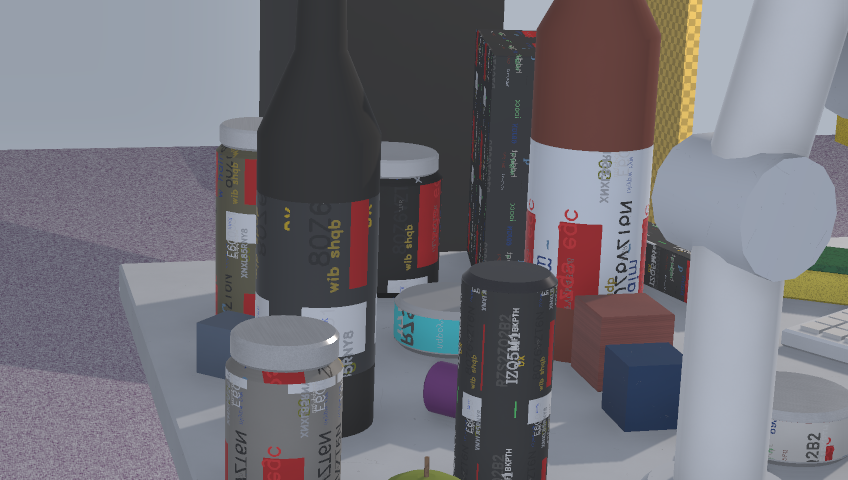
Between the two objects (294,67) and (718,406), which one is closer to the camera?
(718,406)

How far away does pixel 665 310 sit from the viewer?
3.643 feet

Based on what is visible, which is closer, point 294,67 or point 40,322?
point 294,67

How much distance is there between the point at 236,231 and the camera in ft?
3.858

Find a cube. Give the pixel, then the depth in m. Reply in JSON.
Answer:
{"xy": [642, 385], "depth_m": 1.026}

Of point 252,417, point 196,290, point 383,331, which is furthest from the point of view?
point 196,290

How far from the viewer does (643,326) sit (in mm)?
1099

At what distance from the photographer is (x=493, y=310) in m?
0.870

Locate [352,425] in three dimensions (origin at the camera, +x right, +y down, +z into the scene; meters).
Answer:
(-0.045, 0.115, 1.007)

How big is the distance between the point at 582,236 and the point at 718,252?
1.086 feet

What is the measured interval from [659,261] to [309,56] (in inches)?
19.03

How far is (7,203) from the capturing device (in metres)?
4.558

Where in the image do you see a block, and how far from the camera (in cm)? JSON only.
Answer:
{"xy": [614, 328], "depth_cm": 109.3}

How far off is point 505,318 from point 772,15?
0.212 meters

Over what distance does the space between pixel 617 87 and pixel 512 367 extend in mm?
304

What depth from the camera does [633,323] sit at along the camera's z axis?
3.596ft

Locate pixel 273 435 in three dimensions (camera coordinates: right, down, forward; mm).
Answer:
(-81, 106, 874)

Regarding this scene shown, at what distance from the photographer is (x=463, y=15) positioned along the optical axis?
2.974 metres

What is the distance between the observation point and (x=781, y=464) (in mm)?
984
